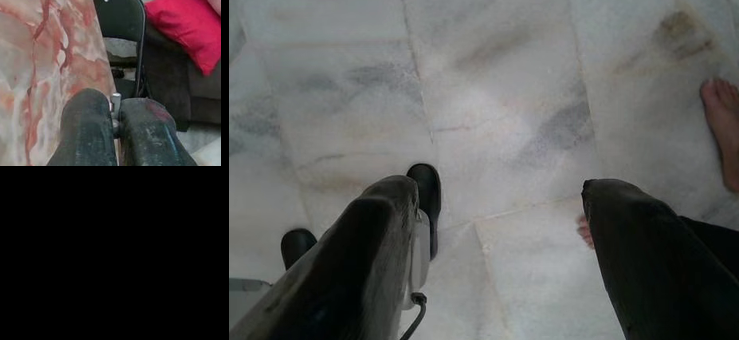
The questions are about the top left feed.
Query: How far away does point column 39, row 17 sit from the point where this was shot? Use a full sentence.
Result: The range from the camera to point column 39, row 17 is 464 millimetres.
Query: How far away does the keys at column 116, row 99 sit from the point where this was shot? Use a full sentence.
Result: The range from the camera to the keys at column 116, row 99 is 100 millimetres.
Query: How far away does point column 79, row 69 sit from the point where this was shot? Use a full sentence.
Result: The range from the camera to point column 79, row 69 is 560 millimetres.
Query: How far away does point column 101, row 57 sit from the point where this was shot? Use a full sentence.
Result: The range from the camera to point column 101, row 57 is 644 millimetres.
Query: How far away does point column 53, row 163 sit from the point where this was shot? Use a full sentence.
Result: The range from the camera to point column 53, row 163 is 66 millimetres.
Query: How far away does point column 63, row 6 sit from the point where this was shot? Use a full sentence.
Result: The range from the camera to point column 63, row 6 is 526 millimetres.
